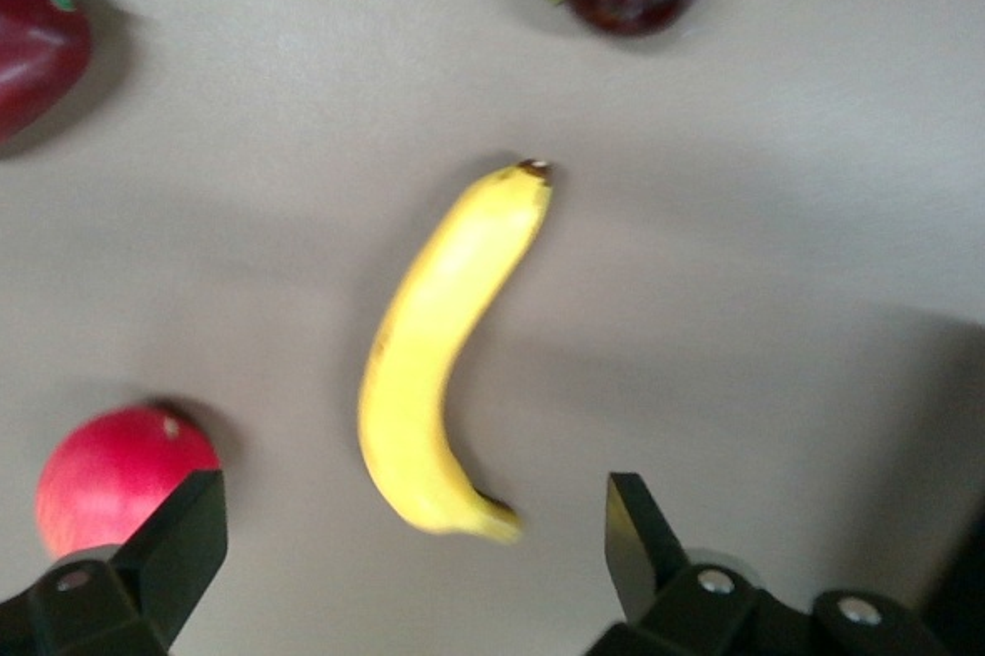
- Suppose the apple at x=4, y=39 gets carried past the banana to its far side. Would it go right or left across the image?
- right
- To get the apple sliding toward the banana, which side of it do I hit, right or left, camera view?
- left
